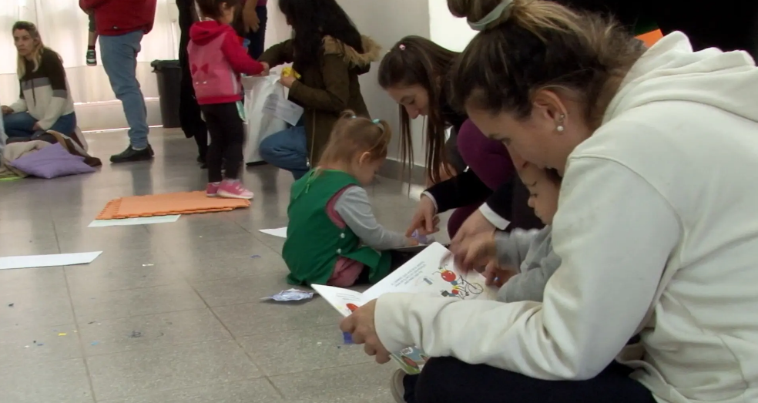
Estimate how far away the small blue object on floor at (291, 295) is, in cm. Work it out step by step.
Edges: (262, 298), (314, 294)
Actual size ~ 12.0 cm
Apparent size = sqrt((314 - 262)**2 + (298 - 294)**2) = 52 px
Focal length ~ 800 px
Depth = focal length * actual size / apparent size = 800 * 12.0 / 52 = 184.6 cm
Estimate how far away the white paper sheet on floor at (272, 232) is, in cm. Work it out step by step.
Edges: (258, 230), (286, 230)
Actual size ~ 9.0 cm
Apparent size = 286 - 258 = 28 px
Depth = focal length * actual size / apparent size = 800 * 9.0 / 28 = 257.1 cm
